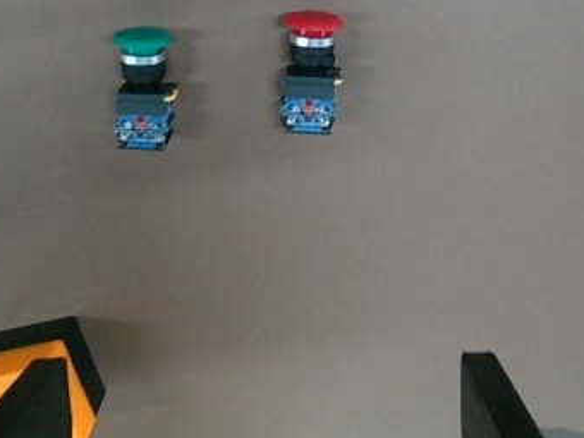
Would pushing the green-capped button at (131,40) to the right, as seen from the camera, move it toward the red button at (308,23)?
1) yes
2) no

1

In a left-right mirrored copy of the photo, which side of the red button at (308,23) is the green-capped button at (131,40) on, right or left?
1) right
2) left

1

